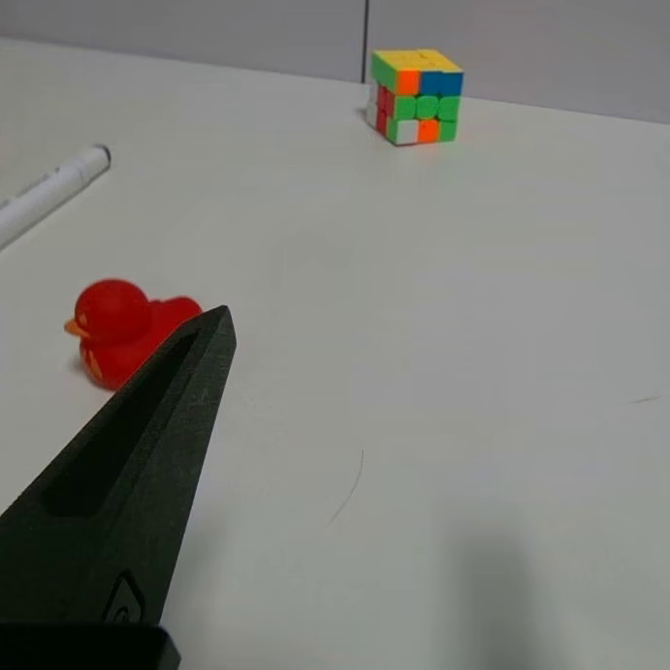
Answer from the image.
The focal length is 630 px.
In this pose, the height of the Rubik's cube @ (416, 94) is 5.7 cm.
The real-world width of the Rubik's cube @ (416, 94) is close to 7.2 cm.
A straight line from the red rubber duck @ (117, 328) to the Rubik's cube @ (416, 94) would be 32.6 cm long.
